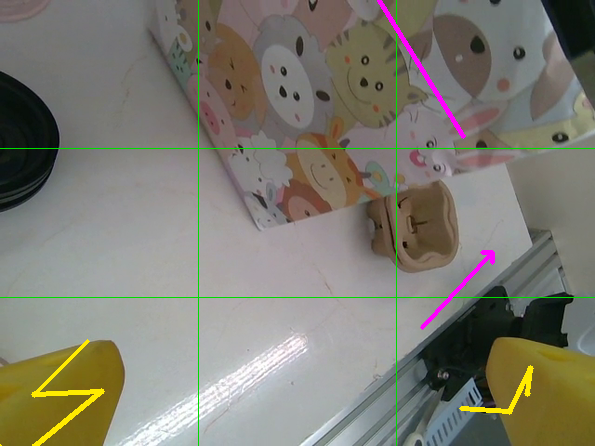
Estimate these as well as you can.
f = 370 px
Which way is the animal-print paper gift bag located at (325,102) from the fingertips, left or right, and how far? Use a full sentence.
To line the gripper up with the animal-print paper gift bag located at (325,102), it needs to move 0.5in right.

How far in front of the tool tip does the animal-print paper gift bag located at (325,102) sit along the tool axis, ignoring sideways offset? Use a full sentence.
Measured along the approach axis, the fingertips are short of the animal-print paper gift bag located at (325,102) by 5.6in.

